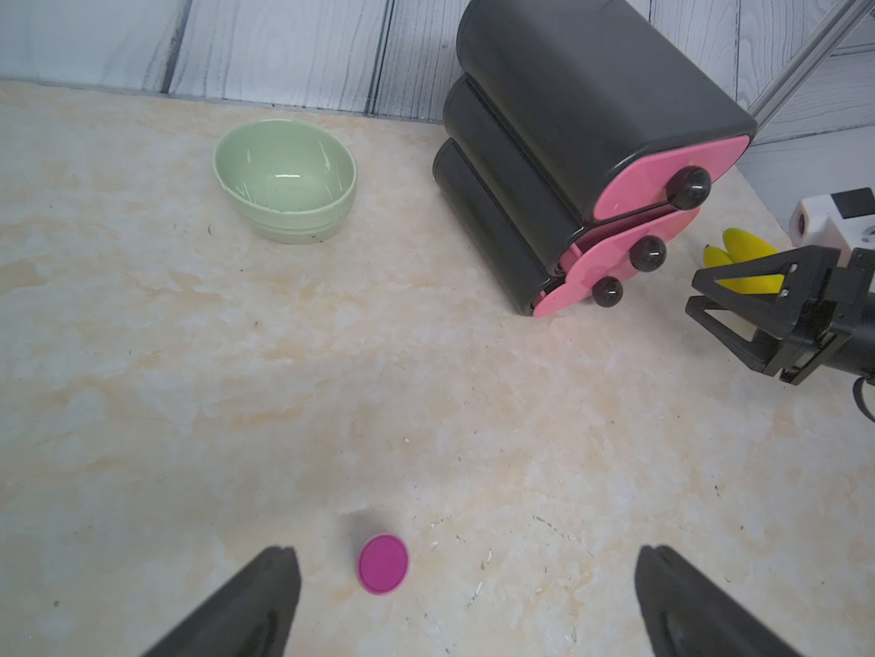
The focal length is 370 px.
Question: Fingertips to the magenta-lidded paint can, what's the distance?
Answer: 157 mm

